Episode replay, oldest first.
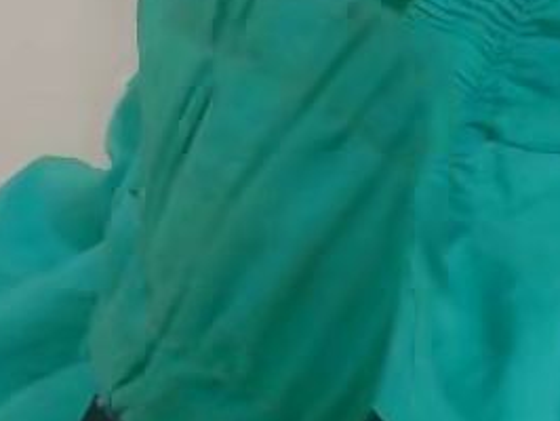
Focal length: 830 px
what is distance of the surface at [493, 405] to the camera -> 11.3 centimeters
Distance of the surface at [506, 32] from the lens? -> 13.9 centimeters
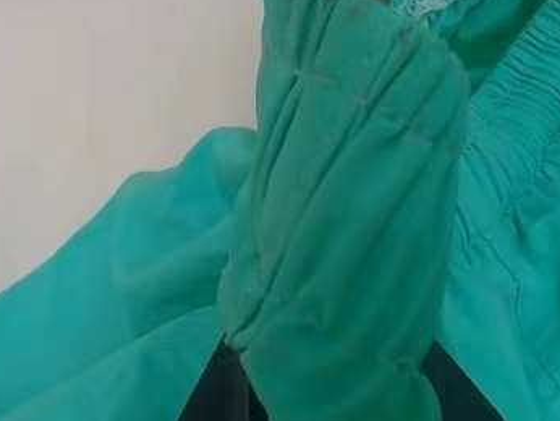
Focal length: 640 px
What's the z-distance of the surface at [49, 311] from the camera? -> 17.8 centimeters
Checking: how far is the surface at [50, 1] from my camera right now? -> 30.6 centimeters
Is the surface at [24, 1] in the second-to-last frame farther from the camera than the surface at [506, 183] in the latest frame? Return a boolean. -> True
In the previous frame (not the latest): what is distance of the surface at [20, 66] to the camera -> 25.9 centimeters
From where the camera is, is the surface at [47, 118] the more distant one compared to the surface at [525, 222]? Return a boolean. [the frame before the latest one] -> True
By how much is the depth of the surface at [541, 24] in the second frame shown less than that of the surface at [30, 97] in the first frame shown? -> 13.1 centimeters
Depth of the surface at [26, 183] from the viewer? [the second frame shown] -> 24.6 centimeters
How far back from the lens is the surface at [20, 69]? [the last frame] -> 28.3 centimeters
